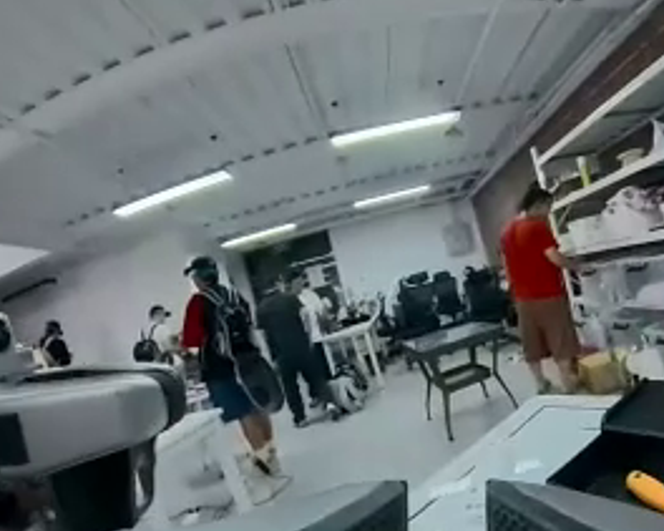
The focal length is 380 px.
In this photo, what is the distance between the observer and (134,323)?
5.369m

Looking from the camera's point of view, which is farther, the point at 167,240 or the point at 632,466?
the point at 167,240

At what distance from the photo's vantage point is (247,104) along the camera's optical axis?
3263 millimetres

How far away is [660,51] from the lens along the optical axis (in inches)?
72.72

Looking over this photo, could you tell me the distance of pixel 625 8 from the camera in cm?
187.3

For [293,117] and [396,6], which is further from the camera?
[293,117]

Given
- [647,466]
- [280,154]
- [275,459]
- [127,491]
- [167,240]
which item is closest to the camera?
[127,491]

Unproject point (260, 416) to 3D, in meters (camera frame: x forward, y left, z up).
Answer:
(2.784, 0.566, -1.105)

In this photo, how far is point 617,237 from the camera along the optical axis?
2050mm

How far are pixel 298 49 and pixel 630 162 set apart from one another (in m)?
2.404

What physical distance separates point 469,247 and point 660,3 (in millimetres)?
3980

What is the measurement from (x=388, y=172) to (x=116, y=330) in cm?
446.3

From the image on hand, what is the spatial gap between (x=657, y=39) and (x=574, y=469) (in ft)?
10.103

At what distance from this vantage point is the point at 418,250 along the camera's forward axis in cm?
542.4

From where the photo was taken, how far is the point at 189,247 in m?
5.385

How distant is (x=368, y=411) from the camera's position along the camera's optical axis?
11.937ft

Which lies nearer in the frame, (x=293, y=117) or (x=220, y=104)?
(x=220, y=104)

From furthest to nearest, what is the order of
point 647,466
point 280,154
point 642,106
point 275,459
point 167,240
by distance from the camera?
point 167,240, point 280,154, point 275,459, point 642,106, point 647,466

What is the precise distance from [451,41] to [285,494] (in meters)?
3.624

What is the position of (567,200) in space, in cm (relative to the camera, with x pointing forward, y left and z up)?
(257.2, -180.3, 54.8)

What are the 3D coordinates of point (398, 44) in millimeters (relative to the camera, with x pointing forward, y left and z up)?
(2763, -443, 1748)

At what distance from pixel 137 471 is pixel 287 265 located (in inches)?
215.82

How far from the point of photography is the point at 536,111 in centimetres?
384.1
